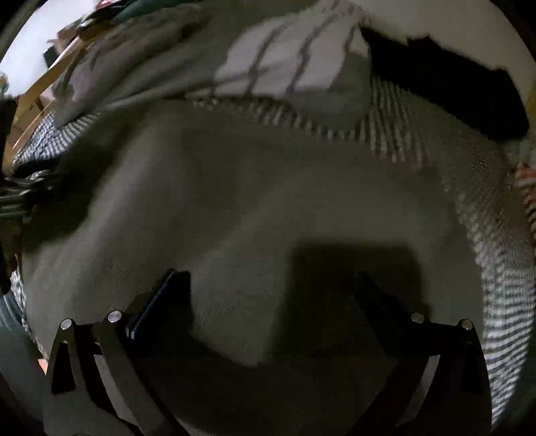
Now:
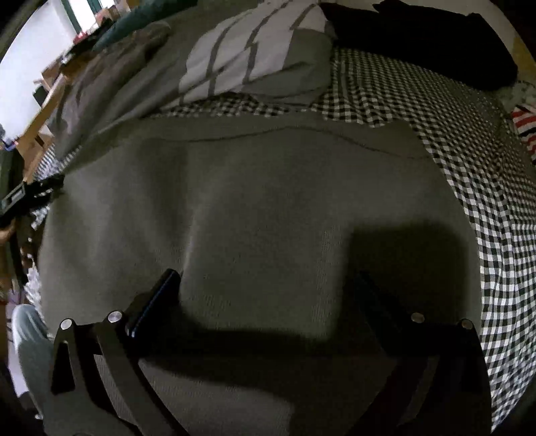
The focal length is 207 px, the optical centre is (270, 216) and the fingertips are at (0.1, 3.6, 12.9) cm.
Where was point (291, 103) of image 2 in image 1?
[330, 122]
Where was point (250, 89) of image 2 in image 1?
[293, 98]
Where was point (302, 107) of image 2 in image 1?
[341, 128]
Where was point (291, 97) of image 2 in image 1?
[331, 115]
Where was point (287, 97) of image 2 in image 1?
[328, 114]
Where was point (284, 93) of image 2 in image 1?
[326, 110]
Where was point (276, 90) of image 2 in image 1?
[318, 105]
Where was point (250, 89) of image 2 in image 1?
[292, 98]
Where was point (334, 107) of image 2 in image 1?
[370, 137]
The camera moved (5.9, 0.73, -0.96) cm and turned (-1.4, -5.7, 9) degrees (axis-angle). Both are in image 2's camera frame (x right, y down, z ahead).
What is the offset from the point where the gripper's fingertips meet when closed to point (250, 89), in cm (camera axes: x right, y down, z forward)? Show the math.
Same point in image 1: (293, 98)
Lens distortion: too large to triangulate
Depth by eye ≈ 26.1 cm
Right of the camera ≈ -2.9 cm
Down from the camera ≈ -18.7 cm
Offset = (right, down, depth) - fingertips = (-2.9, -18.7, 26.1) - (0.1, 3.6, 12.9) = (-3.0, -22.3, 13.2) cm
Between the fingers? no
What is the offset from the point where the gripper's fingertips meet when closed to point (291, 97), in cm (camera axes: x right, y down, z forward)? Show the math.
Same point in image 1: (331, 115)
Lens distortion: too large to triangulate
Depth by eye ≈ 25.5 cm
Right of the camera ≈ 2.9 cm
Down from the camera ≈ -16.9 cm
Offset = (right, down, depth) - fingertips = (2.9, -16.9, 25.5) - (0.1, 3.6, 12.9) = (2.8, -20.5, 12.6) cm
Between the fingers? no
